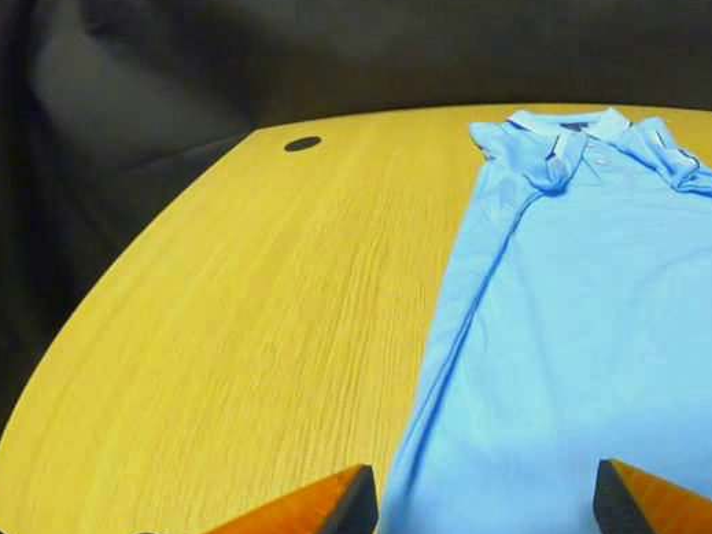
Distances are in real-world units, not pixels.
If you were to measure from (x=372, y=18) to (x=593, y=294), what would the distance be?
1.832ft

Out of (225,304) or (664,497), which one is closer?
(664,497)

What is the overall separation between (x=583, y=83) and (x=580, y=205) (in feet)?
1.270

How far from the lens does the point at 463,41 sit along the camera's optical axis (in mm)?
564

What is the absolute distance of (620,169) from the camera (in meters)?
0.365

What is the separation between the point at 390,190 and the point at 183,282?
0.217 metres

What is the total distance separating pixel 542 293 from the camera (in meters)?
0.259

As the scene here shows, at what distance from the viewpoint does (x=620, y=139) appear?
1.354 ft

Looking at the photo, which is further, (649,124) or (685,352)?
(649,124)

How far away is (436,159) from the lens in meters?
0.469

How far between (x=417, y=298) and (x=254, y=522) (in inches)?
8.03

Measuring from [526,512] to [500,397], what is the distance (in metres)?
0.071

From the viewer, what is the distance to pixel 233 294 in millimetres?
336

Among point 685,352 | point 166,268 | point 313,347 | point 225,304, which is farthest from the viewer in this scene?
point 166,268

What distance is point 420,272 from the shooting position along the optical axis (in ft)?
1.006

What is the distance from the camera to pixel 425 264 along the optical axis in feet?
1.027

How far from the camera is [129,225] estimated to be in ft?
2.552

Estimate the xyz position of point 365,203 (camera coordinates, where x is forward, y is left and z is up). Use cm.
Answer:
(40.8, -0.7, 6.6)

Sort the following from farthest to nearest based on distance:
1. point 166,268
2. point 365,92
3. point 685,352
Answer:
point 365,92 → point 166,268 → point 685,352

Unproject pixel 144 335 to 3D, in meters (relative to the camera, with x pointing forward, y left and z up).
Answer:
(0.321, 0.174, -0.056)

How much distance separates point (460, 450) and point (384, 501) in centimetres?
4.7

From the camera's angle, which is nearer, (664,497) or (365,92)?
(664,497)

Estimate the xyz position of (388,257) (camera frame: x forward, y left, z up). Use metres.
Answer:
(0.330, -0.025, 0.008)
